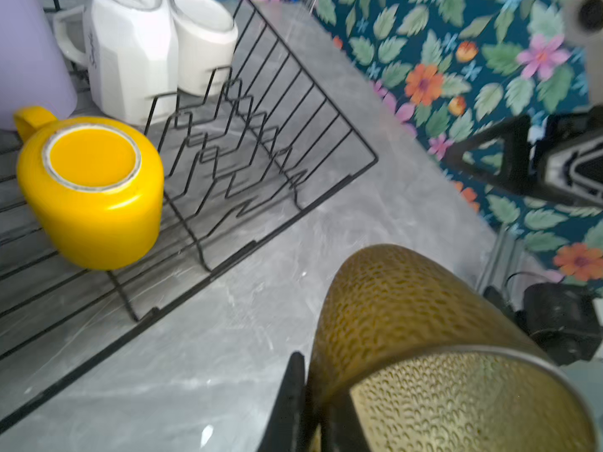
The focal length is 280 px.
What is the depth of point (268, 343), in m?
0.302
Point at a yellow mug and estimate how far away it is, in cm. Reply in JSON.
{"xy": [90, 174], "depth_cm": 17.7}
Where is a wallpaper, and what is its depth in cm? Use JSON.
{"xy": [448, 25], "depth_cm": 57.7}
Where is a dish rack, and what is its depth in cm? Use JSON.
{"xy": [261, 149], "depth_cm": 42.2}
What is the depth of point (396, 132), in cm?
64.5
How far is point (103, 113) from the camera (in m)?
0.299
